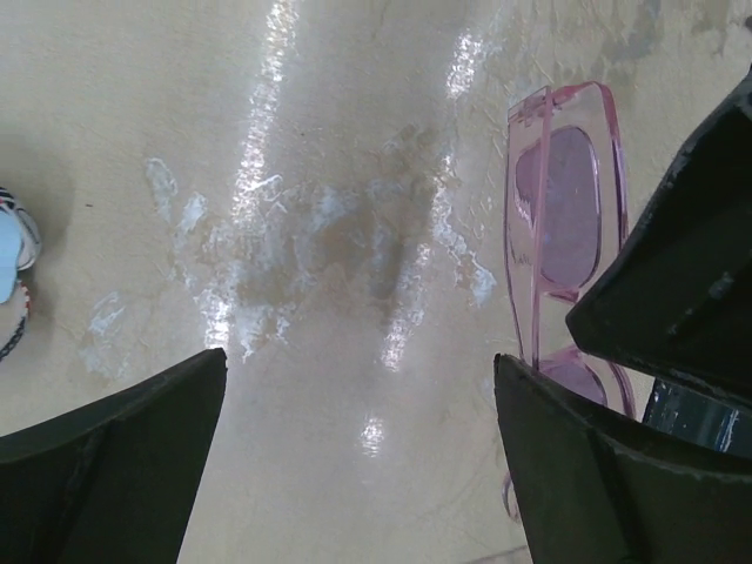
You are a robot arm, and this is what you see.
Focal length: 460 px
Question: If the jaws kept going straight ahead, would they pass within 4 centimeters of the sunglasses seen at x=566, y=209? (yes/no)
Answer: no

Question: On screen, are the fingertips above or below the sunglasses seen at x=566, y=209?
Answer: below

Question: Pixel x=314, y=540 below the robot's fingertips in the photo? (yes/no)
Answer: yes

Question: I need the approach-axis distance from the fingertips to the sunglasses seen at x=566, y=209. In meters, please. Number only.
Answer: 0.029

